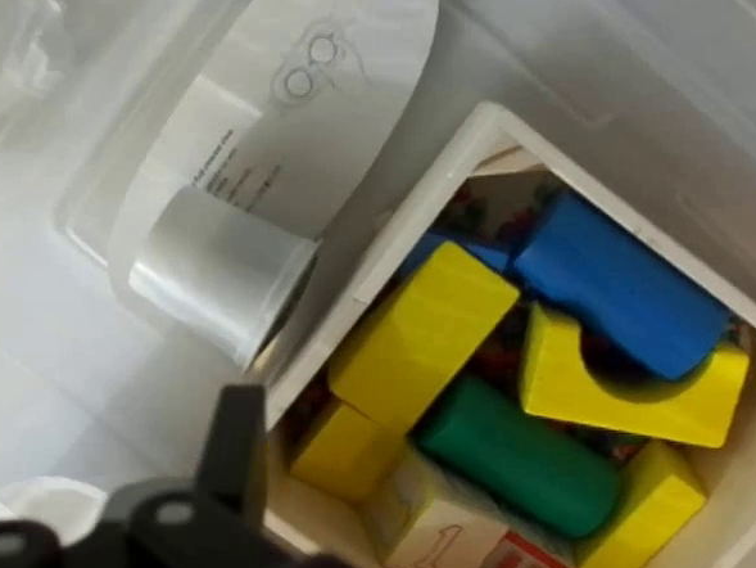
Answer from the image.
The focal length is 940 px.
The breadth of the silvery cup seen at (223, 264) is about 47 mm.
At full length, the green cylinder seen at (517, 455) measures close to 66 mm.
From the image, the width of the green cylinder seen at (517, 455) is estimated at 29 mm.
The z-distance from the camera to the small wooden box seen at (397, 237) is 252 mm.
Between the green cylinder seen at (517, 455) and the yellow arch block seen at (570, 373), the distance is 32 mm.
